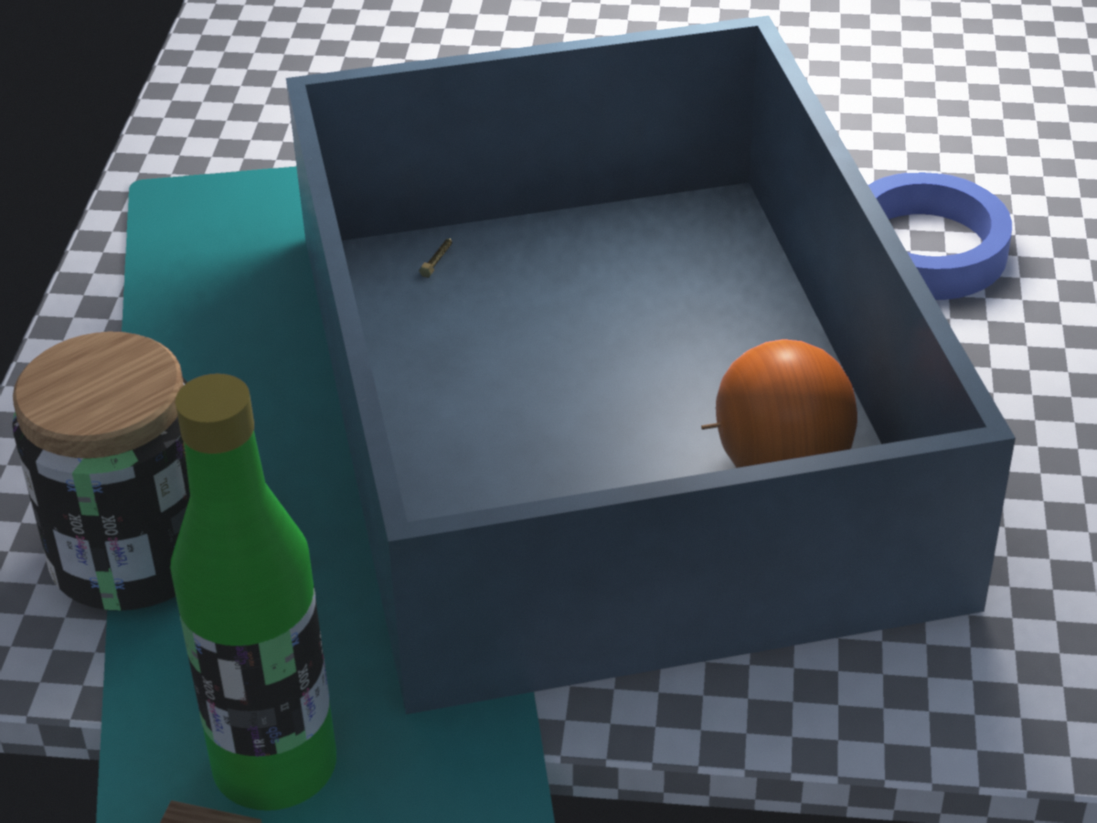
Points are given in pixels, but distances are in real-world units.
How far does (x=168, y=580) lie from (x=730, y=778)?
30.4cm

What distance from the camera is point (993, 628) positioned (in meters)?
1.030

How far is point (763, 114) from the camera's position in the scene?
1.261 m

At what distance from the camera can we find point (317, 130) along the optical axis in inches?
48.21

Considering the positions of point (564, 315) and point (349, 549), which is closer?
point (349, 549)

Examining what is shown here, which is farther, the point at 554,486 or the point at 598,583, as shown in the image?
the point at 554,486

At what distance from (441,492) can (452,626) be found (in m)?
0.159

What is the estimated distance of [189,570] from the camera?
0.861m

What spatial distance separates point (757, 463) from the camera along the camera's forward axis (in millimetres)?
1066

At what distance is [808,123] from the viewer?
1.171 metres

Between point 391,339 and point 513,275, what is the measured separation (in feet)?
0.308

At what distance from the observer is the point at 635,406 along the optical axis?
1157 mm

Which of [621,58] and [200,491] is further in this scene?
[621,58]

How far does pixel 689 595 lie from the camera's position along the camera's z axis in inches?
38.63

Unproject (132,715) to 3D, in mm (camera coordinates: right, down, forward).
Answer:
(-205, 149, 996)

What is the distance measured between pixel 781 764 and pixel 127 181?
62.9 cm

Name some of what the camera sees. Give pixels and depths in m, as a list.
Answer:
- jar [104,465]: 0.978 m

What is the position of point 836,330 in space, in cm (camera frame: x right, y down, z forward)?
(16.8, -4.7, 118.1)
